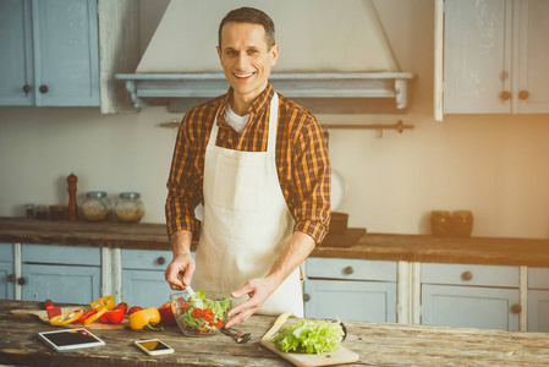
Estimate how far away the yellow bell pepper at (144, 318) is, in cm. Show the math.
Endpoints: (128, 323), (160, 314)
Real span ~ 9.3 cm
Apparent span = sqrt((160 - 128)**2 + (323 - 314)**2) = 33 px
Focal length ~ 650 px
Distance from the camera = focal length * real span / apparent span = 650 * 9.3 / 33 = 183.2 cm
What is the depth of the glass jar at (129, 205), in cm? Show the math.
Endpoints: (113, 209), (145, 209)
Real span ~ 19.4 cm
Apparent span = 145 - 113 = 32 px
Distance from the camera = focal length * real span / apparent span = 650 * 19.4 / 32 = 394.1 cm
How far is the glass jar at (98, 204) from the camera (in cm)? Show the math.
Endpoints: (96, 190), (96, 221)
Real span ~ 18.9 cm
Apparent span = 221 - 190 = 31 px
Distance from the camera = focal length * real span / apparent span = 650 * 18.9 / 31 = 396.3 cm
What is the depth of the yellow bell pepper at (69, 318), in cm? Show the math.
Endpoints: (49, 321), (84, 313)
Real span ~ 10.6 cm
Apparent span = sqrt((84 - 49)**2 + (321 - 313)**2) = 36 px
Distance from the camera = focal length * real span / apparent span = 650 * 10.6 / 36 = 191.4 cm
